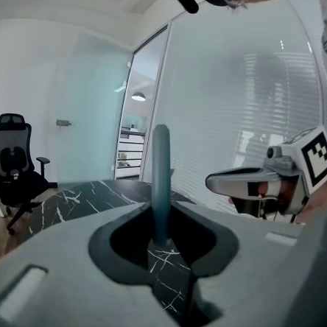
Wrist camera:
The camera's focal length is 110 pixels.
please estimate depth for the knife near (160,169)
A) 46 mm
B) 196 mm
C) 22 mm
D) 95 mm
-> D
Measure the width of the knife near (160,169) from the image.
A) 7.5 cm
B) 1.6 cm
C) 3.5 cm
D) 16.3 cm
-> B
